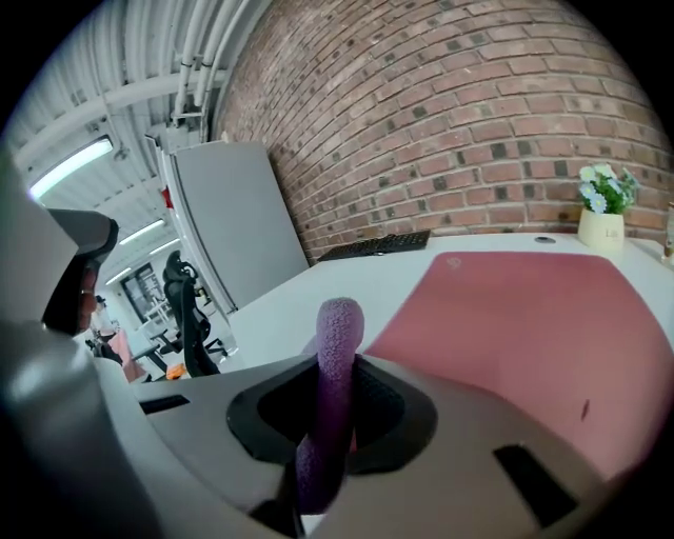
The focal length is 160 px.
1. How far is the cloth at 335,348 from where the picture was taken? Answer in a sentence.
The cloth at 335,348 is at a depth of 9.1 centimeters.
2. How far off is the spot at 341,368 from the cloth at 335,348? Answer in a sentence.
The cloth at 335,348 and the spot at 341,368 sit about 1.3 centimeters from each other.
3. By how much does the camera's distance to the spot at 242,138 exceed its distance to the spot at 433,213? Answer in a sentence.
The spot at 242,138 is farther from the camera than the spot at 433,213 by 47.6 centimeters.
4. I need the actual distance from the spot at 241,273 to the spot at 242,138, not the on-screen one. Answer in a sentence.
The estimated distance from the spot at 242,138 to the spot at 241,273 is 115.4 centimeters.
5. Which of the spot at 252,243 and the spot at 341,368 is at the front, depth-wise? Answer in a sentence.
Measured from the camera, the closer of the spot at 252,243 and the spot at 341,368 is the spot at 341,368.
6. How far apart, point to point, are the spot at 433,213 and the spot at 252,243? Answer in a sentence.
The segment joining the spot at 433,213 and the spot at 252,243 has a length of 79.4 centimeters.
